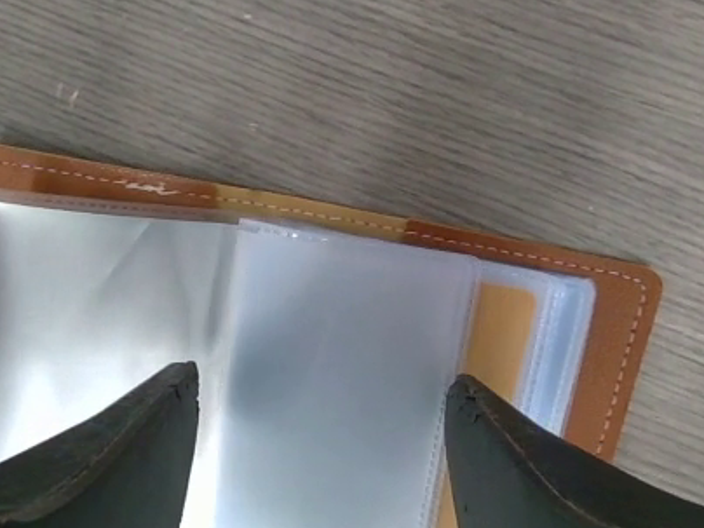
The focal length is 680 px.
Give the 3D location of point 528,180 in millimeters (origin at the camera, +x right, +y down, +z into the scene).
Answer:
(38, -18, 151)

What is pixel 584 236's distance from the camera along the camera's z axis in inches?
5.98

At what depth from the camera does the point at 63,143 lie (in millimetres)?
161

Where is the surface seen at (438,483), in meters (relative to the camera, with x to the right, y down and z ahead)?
(0.020, 0.051, 0.157)

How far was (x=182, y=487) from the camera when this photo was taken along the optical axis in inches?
5.20

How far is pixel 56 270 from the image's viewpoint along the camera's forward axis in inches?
5.84

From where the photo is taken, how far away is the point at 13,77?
0.523ft

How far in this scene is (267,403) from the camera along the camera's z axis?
15.2 cm

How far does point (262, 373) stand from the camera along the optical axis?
0.151 meters

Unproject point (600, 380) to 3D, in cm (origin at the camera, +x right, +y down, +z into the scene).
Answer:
(5.6, 2.7, 15.5)

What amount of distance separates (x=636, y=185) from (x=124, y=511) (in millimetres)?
120

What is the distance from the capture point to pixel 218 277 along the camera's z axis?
0.151m

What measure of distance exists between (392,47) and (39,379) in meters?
0.109

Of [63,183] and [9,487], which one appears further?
[63,183]

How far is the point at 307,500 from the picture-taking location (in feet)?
0.509

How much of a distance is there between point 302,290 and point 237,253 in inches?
0.64

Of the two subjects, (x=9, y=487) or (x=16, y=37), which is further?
(x=16, y=37)

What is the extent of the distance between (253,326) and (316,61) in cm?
6.0

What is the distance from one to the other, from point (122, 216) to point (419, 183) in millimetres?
66

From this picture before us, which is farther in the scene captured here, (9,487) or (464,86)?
(464,86)

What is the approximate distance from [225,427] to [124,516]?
0.059 metres
